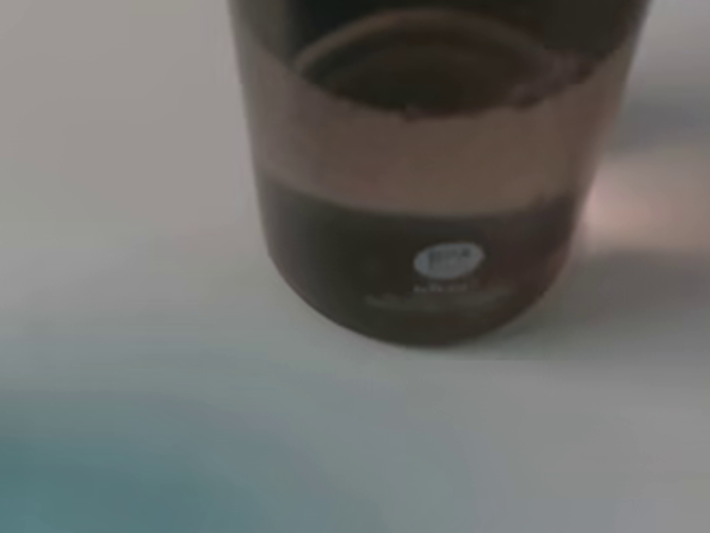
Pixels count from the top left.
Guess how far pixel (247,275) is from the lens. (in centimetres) roughly 26.4 centimetres
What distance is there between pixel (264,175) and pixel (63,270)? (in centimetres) roughly 5.7 centimetres
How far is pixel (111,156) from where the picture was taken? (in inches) roughly 10.9 inches
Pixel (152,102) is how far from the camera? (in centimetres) roughly 28.5 centimetres
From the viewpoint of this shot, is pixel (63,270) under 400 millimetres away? yes
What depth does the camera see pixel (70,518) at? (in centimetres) roughly 23.7 centimetres
